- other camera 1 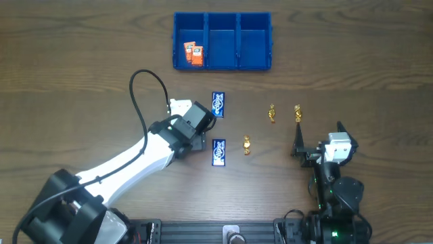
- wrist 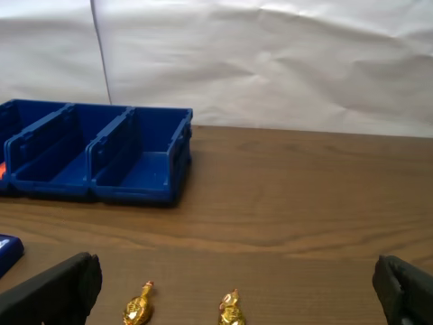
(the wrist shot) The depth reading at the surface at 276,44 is 0.53m.
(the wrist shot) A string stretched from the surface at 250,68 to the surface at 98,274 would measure 0.51m.
